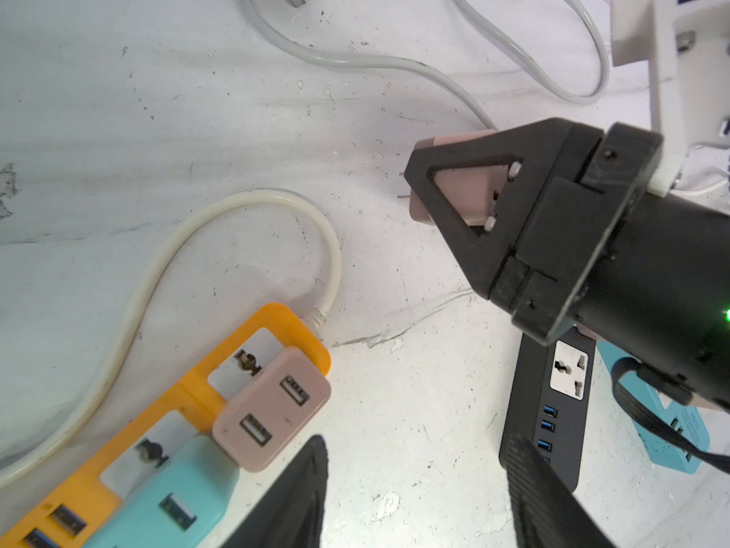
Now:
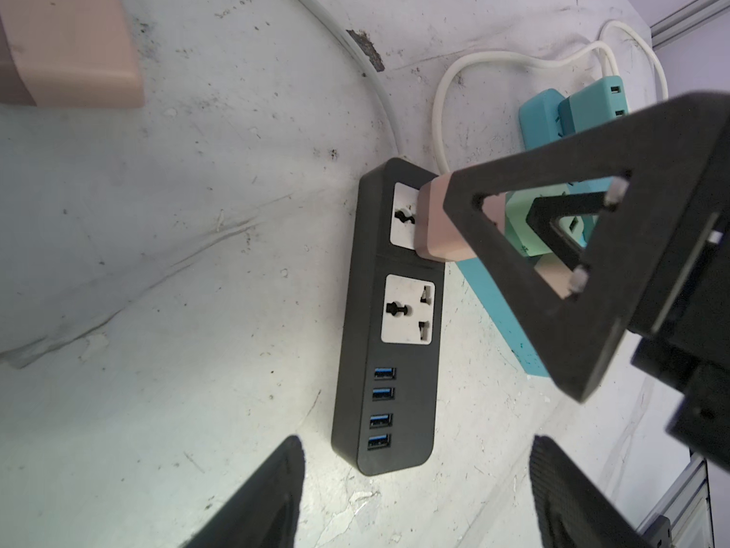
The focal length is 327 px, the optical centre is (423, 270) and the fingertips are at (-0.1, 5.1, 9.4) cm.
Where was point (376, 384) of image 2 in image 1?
[543, 417]
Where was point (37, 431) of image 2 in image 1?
[369, 384]
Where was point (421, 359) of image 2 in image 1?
[574, 409]
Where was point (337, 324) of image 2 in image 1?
[511, 368]
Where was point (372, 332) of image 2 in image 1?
[545, 379]
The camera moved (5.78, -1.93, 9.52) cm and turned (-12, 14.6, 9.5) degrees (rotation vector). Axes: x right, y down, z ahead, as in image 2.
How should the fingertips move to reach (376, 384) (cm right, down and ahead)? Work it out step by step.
Match in image 1: (543, 417)
Lens distortion: small
Corrected for the turn = (543, 417) rotated by (12, -14.6, -9.5) degrees = (465, 322)
Parallax in x = 465 - 376 = 89 px
Pixels from centre = 465 - 423 = 42 px
Depth = (focal length × move right - pixels from centre × move ahead) / parallax = (327 × 5.78 - 42 × 9.52) / 89 = (1890.06 - 399.84) / 89 = 1490.22 / 89 = 16.7 cm
Right of the camera ≈ -2.4 cm
Down from the camera ≈ 5.5 cm
From the fingertips = (right, down, depth) - fingertips = (-2.4, 5.5, 16.7) - (-0.1, 5.1, 9.4) = (-2.3, 0.4, 7.3) cm
Would closing now pinch that exact spot? no
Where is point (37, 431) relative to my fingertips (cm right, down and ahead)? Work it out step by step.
Match in image 1: (369, 384)
Lens distortion: small
Corrected for the turn = (369, 384) rotated by (12, -14.6, -9.5) degrees = (298, 331)
Parallax in x = 298 - 37 = 261 px
Pixels from centre = 298 - 423 = -125 px
Depth = (focal length × move right - pixels from centre × move ahead) / parallax = (327 × 5.78 - (-125) × 9.52) / 261 = (1890.06 - (-1190)) / 261 = 3080.06 / 261 = 11.8 cm
Right of the camera ≈ -14.0 cm
Down from the camera ≈ 5.5 cm
From the fingertips = (right, down, depth) - fingertips = (-14.0, 5.5, 11.8) - (-0.1, 5.1, 9.4) = (-13.9, 0.4, 2.4) cm
Would closing now pinch that exact spot? no
